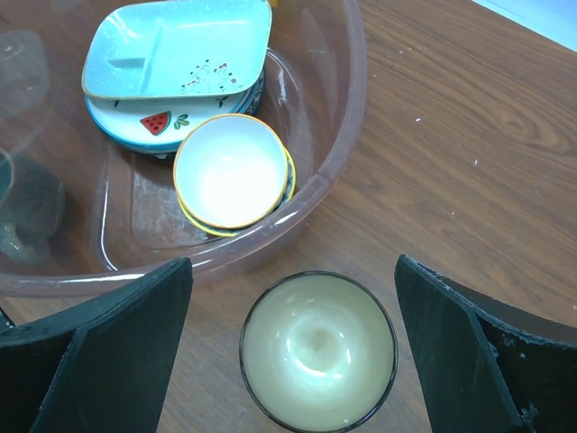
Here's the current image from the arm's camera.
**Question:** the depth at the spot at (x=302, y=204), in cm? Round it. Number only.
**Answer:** 23

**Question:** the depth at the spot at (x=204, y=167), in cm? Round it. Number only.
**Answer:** 35

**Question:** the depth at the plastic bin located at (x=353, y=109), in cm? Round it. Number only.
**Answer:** 26

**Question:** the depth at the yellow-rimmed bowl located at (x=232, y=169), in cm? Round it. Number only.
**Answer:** 35

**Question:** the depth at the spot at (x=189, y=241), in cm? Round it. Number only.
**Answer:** 40

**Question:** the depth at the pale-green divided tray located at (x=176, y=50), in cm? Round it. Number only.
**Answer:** 41

